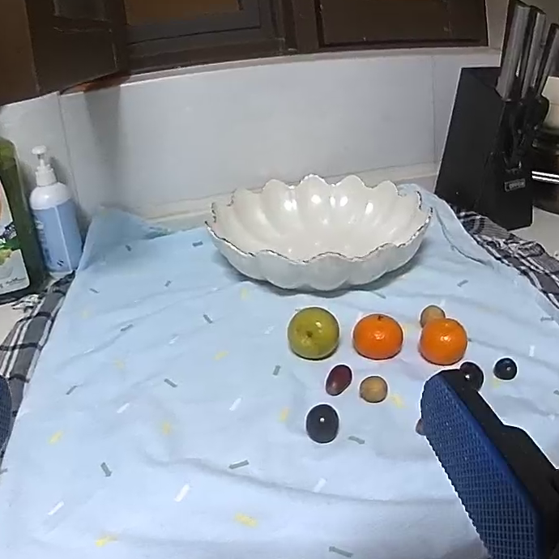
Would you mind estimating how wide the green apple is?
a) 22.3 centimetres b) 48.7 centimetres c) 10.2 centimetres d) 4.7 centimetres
d) 4.7 centimetres
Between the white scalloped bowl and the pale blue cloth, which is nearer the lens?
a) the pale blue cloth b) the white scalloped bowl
a) the pale blue cloth
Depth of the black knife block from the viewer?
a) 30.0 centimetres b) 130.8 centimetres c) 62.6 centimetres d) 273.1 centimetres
c) 62.6 centimetres
